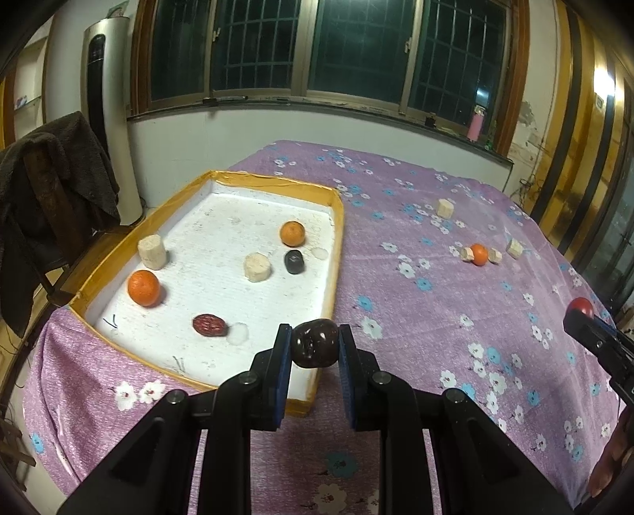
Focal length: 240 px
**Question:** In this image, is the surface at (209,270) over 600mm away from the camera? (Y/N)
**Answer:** N.

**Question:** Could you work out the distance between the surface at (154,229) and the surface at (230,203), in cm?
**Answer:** About 13.2cm.

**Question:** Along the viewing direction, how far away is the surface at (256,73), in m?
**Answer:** About 1.190m.

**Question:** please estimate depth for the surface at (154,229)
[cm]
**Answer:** About 25.1cm.

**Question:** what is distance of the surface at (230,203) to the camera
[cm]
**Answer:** About 35.3cm.

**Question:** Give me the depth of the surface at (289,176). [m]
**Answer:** About 0.482m.

